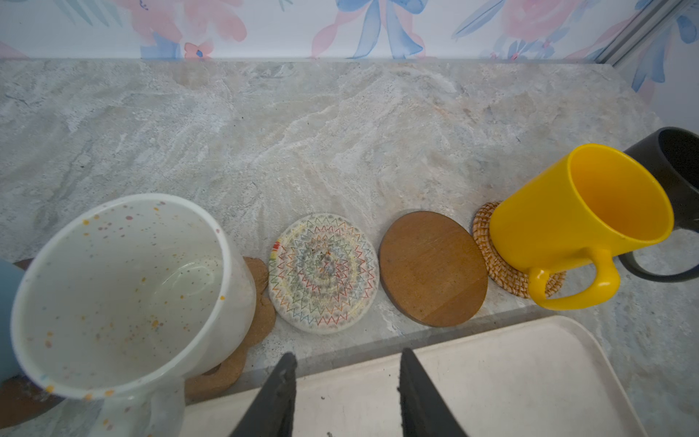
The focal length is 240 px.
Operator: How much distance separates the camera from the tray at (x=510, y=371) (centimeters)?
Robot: ~21.7 centimeters
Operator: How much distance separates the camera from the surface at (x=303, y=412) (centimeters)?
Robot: ~18.5 centimeters
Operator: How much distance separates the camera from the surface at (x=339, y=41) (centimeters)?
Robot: ~37.8 centimeters
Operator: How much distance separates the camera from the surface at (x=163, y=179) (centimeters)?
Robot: ~25.2 centimeters
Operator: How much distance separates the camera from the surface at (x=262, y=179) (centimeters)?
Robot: ~26.7 centimeters
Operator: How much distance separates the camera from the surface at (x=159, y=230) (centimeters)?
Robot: ~16.0 centimeters
